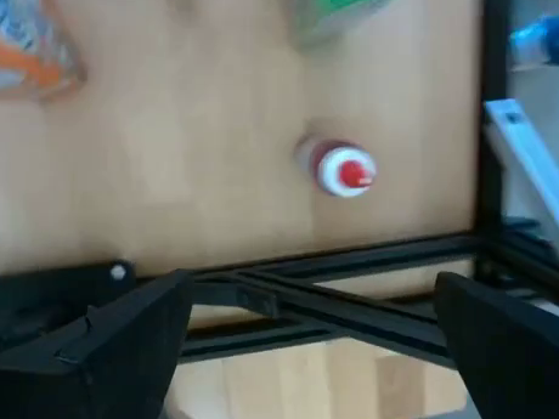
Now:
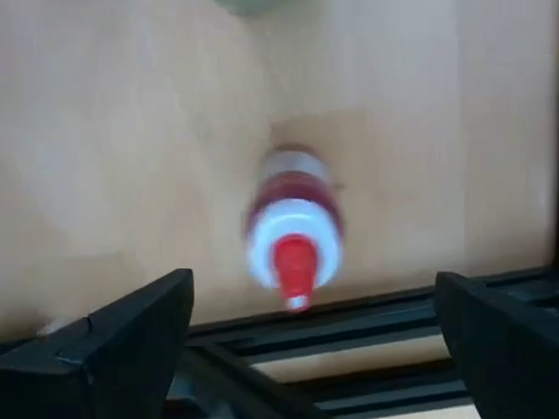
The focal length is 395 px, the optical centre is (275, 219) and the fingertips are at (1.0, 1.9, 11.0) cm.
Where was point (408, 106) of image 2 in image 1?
[391, 116]
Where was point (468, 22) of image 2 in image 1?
[427, 70]
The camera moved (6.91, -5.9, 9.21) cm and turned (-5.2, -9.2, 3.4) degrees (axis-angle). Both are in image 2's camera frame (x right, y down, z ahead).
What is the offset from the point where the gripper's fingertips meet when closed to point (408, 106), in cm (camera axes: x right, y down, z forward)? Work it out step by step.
In image 1: (391, 116)
Lens distortion: small
Without the rotation = (391, 116) rotated by (5.2, 9.2, -3.4) degrees = (461, 59)
Disparity in x = 461 - 408 = 53 px
Pixels from centre = 461 - 275 = 186 px
Depth = (focal length * move right - pixels from centre * move ahead) / disparity = (395 * 6.91 - 186 * 9.21) / 53 = (2729.45 - 1713.06) / 53 = 1016.39 / 53 = 19.2 cm
Right of the camera = (x - centre x) * depth / focal length = (408 - 275) * 19.2 / 395 = 6.5 cm
Down from the camera = (y - centre y) * depth / focal length = (106 - 219) * 19.2 / 395 = -5.5 cm
From the fingertips = (right, down, depth) - fingertips = (6.5, -5.5, 19.2) - (1.0, 1.9, 11.0) = (5.5, -7.4, 8.2) cm
Between the fingers? no
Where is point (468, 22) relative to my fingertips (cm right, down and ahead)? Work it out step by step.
In image 1: (427, 70)
Lens distortion: small
Without the rotation = (427, 70) rotated by (5.2, 9.2, -3.4) degrees = (502, 1)
Disparity in x = 502 - 468 = 34 px
Pixels from centre = 502 - 275 = 227 px
Depth = (focal length * move right - pixels from centre * move ahead) / disparity = (395 * 6.91 - 227 * 9.21) / 34 = (2729.45 - 2090.67) / 34 = 638.78 / 34 = 18.8 cm
Right of the camera: about 9.3 cm
Down from the camera: about -9.5 cm
From the fingertips = (right, down, depth) - fingertips = (9.3, -9.5, 18.8) - (1.0, 1.9, 11.0) = (8.3, -11.4, 7.8) cm
Between the fingers? no
